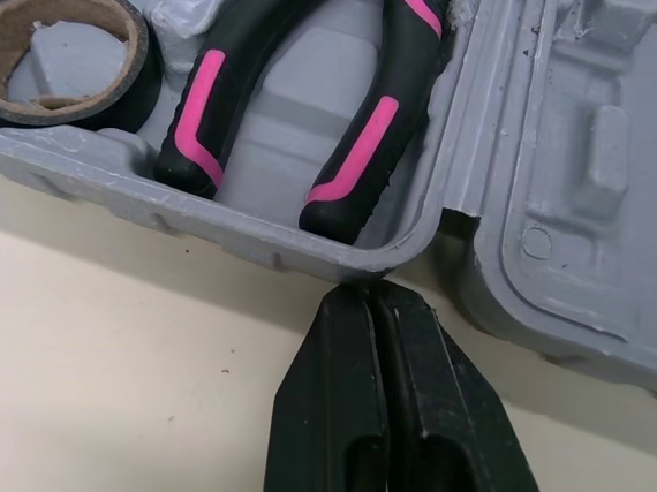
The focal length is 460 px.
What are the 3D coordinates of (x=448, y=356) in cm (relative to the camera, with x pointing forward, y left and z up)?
(7.1, -1.9, -1.7)

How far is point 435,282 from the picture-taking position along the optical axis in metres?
0.105

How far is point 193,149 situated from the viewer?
3.51 inches

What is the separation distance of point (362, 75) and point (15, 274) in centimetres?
9.2

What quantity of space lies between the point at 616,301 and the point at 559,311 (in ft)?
0.042

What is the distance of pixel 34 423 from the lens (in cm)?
8.9

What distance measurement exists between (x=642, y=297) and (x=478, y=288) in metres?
0.046

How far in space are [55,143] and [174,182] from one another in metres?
0.024

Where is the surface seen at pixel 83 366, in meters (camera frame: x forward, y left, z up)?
(0.093, 0.051, -0.025)

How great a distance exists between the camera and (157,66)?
0.350ft

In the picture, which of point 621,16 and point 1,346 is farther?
point 621,16

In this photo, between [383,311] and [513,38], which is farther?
[513,38]

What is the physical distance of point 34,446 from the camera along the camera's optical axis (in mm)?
87

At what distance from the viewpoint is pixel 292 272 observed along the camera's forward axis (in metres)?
0.104

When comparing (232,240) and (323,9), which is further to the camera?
(323,9)

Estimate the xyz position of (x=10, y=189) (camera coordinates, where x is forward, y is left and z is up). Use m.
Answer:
(0.105, 0.074, 0.013)

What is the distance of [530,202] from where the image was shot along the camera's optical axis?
0.348ft

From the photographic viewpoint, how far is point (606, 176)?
0.337 feet

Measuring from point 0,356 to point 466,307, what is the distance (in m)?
0.098

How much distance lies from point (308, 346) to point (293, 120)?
57mm

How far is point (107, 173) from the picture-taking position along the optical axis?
0.272ft
